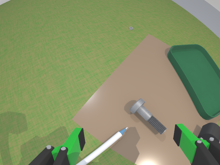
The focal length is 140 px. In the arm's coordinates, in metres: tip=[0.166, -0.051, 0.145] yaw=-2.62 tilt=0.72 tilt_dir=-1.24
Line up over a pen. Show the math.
Pen: at (102, 148)
Where the gripper would land if lowered vertically: (120, 142)
Error right in the picture ≈ -0.031 m
Error up in the picture ≈ -0.011 m
Picture right, in the arm's axes = (cos(yaw), sin(yaw)) = (cos(-2.62), sin(-2.62)) = (-0.867, -0.498)
Picture up, in the arm's axes = (-sin(yaw), cos(yaw)) = (0.498, -0.867)
Move = error right × picture right + error up × picture up = -0.031 × (-0.867, -0.498) + (-0.011) × (0.498, -0.867) = (0.021, 0.025) m
Target = tip + move = (0.166, -0.051) + (0.021, 0.025) = (0.187, -0.026) m
Distance to move = √(0.021² + 0.025²) = 0.033 m
Lined up already (within 0.02 m)? 0.033 ≥ 0.02, so no
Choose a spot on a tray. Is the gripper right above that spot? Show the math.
Tray: at (202, 80)
Where the gripper would land if lowered vertically: (120, 142)
Error right in the picture ≈ 0.221 m
Error up in the picture ≈ 0.139 m
Picture right, in the arm's axes = (cos(yaw), sin(yaw)) = (cos(-2.62), sin(-2.62)) = (-0.867, -0.498)
Picture up, in the arm's axes = (-sin(yaw), cos(yaw)) = (0.498, -0.867)
Move = error right × picture right + error up × picture up = 0.221 × (-0.867, -0.498) + 0.139 × (0.498, -0.867) = (-0.122, -0.231) m
Target = tip + move = (0.166, -0.051) + (-0.122, -0.231) = (0.044, -0.282) m
Distance to move = √((-0.122)² + (-0.231)²) = 0.261 m
Lined up (within 0.02 m)? 0.261 ≥ 0.02, so no
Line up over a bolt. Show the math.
Bolt: at (147, 115)
Where the gripper would land if lowered vertically: (120, 142)
Error right in the picture ≈ 0.045 m
Error up in the picture ≈ 0.041 m
Picture right, in the arm's axes = (cos(yaw), sin(yaw)) = (cos(-2.62), sin(-2.62)) = (-0.867, -0.498)
Picture up, in the arm's axes = (-sin(yaw), cos(yaw)) = (0.498, -0.867)
Move = error right × picture right + error up × picture up = 0.045 × (-0.867, -0.498) + 0.041 × (0.498, -0.867) = (-0.019, -0.058) m
Target = tip + move = (0.166, -0.051) + (-0.019, -0.058) = (0.147, -0.109) m
Distance to move = √((-0.019)² + (-0.058)²) = 0.061 m
Lined up already (within 0.02 m)? 0.061 ≥ 0.02, so no
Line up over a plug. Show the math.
Plug: at (210, 132)
Where the gripper would land if lowered vertically: (120, 142)
Error right in the picture ≈ 0.162 m
Error up in the picture ≈ -0.003 m
Picture right, in the arm's axes = (cos(yaw), sin(yaw)) = (cos(-2.62), sin(-2.62)) = (-0.867, -0.498)
Picture up, in the arm's axes = (-sin(yaw), cos(yaw)) = (0.498, -0.867)
Move = error right × picture right + error up × picture up = 0.162 × (-0.867, -0.498) + (-0.003) × (0.498, -0.867) = (-0.142, -0.078) m
Target = tip + move = (0.166, -0.051) + (-0.142, -0.078) = (0.024, -0.129) m
Distance to move = √((-0.142)² + (-0.078)²) = 0.162 m
Lined up already (within 0.02 m)? 0.162 ≥ 0.02, so no
